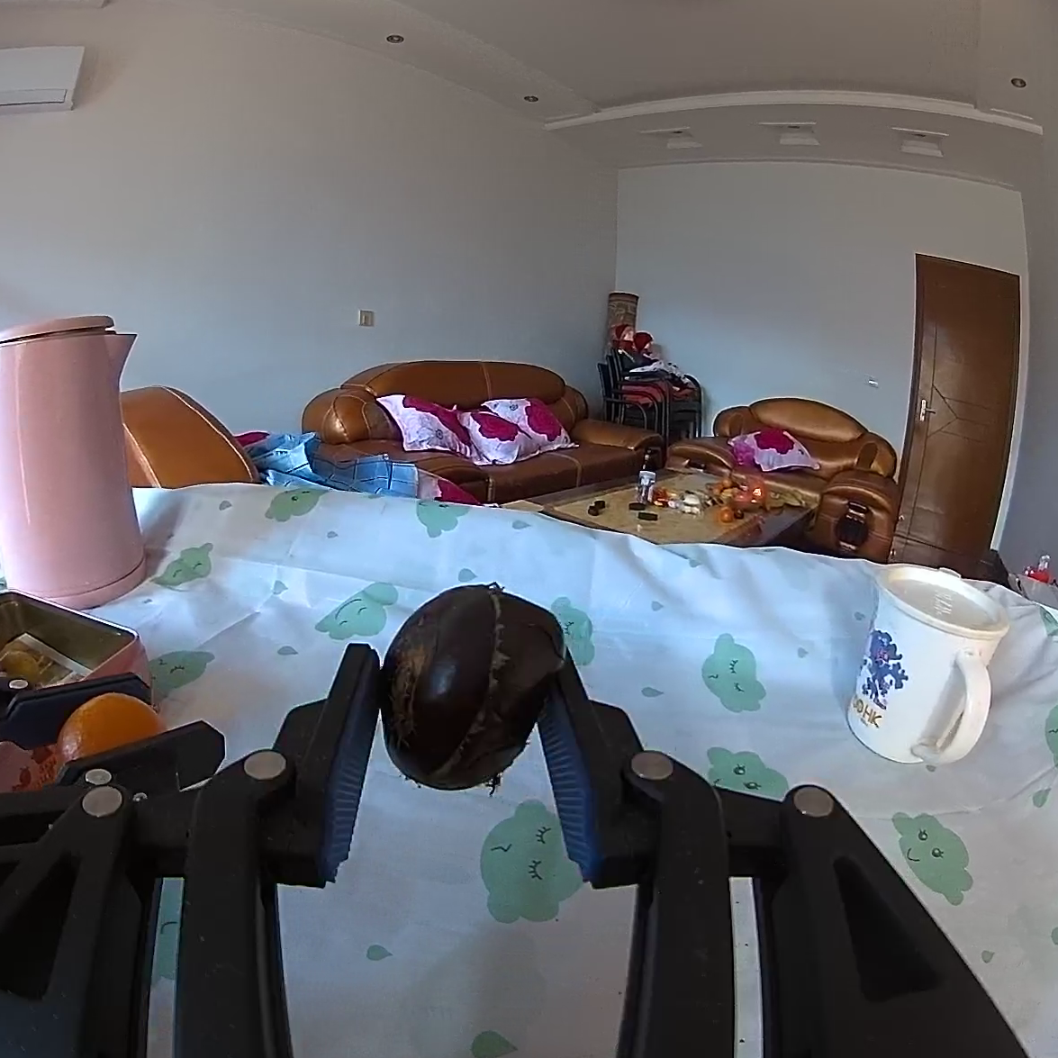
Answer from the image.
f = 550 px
Measured in 3D, the distance from the dark brown round fruit at (469, 699) to the tin at (86, 636) is 29 centimetres.
The true width of the dark brown round fruit at (469, 699) is 3 centimetres.
When the tin at (86, 636) and the dark brown round fruit at (469, 699) are compared by distance to the camera, the closer is the dark brown round fruit.
